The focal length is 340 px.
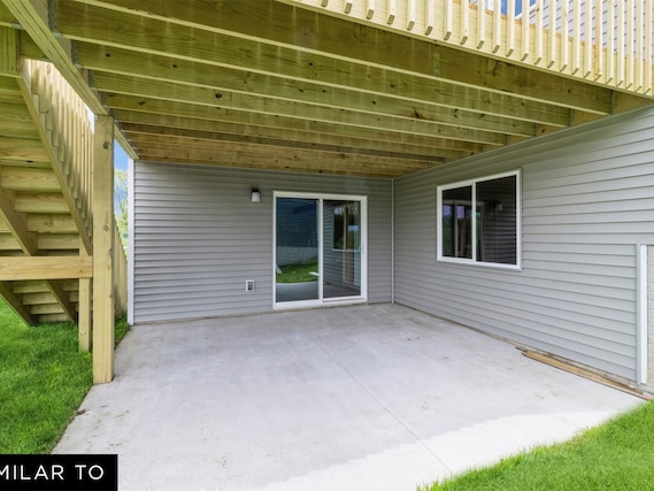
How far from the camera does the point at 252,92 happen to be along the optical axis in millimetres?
2744

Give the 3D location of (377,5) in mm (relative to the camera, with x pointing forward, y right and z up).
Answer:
(1872, 276, 1310)

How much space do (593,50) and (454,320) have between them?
3.62 metres

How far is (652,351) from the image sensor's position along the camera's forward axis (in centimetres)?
288

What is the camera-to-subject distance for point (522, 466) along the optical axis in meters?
1.88

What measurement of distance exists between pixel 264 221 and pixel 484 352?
3750 millimetres

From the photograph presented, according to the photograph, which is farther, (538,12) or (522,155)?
(522,155)

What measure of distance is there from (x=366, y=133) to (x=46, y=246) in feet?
13.1

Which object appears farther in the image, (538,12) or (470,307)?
(470,307)

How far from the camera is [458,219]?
5095 millimetres

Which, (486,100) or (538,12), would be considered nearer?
(538,12)

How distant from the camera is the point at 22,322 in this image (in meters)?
5.17

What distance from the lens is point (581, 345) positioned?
3.42 metres

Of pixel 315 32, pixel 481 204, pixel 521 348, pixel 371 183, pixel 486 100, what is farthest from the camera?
pixel 371 183

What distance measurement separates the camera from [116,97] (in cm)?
304

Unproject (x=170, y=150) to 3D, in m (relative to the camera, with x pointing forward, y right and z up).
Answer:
(4.68, -2.14, 1.31)

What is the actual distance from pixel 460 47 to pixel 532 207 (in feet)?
8.17

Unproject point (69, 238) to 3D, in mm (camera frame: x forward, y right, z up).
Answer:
(4082, -3073, 84)

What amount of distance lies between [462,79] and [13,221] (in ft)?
13.9

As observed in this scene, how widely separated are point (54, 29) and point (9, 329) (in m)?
4.65

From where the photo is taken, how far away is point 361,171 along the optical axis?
19.9ft

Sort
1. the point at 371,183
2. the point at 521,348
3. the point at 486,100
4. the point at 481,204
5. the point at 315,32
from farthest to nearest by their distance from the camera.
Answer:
the point at 371,183 → the point at 481,204 → the point at 521,348 → the point at 486,100 → the point at 315,32

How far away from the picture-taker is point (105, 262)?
3010mm
